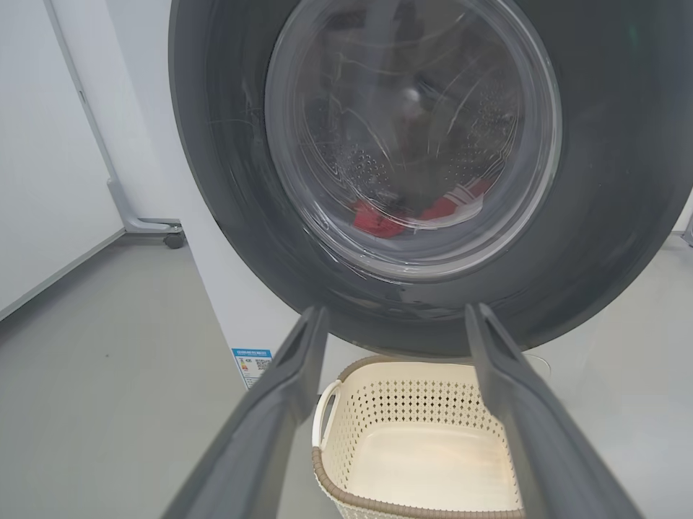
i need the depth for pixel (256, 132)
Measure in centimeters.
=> 41.2 centimeters
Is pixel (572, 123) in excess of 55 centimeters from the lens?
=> Nope
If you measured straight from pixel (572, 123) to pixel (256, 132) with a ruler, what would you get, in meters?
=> 0.331 meters
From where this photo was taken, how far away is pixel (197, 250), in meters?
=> 0.497 meters
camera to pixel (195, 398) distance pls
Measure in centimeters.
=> 67.6 centimeters
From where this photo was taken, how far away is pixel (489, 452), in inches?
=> 20.2 inches
